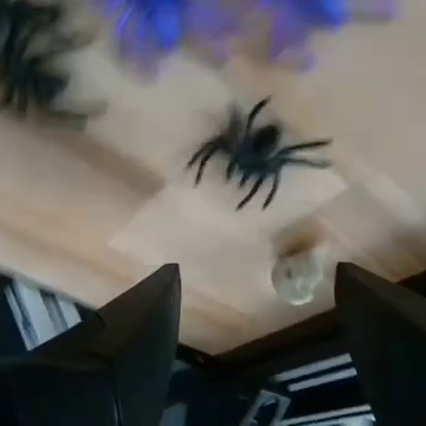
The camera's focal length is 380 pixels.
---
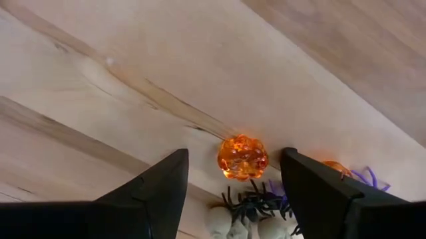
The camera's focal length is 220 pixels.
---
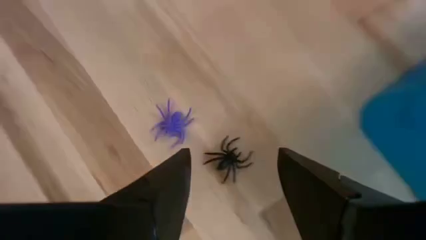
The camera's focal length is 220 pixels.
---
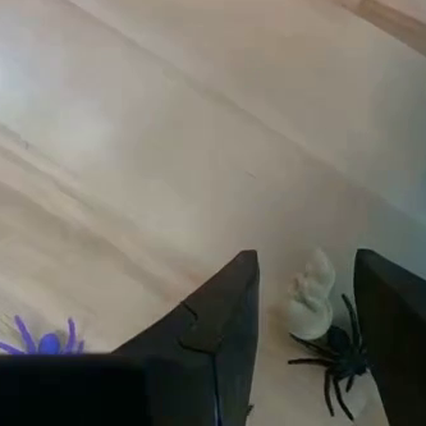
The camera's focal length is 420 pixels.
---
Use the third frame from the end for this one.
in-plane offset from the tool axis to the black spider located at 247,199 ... Right 0.6 cm / down 2.7 cm.
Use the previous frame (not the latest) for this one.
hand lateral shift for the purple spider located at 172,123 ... Left 4.3 cm.
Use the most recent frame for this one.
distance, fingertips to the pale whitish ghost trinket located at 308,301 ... 2.2 cm.
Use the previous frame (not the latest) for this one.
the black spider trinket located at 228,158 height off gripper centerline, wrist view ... Down 2.4 cm.
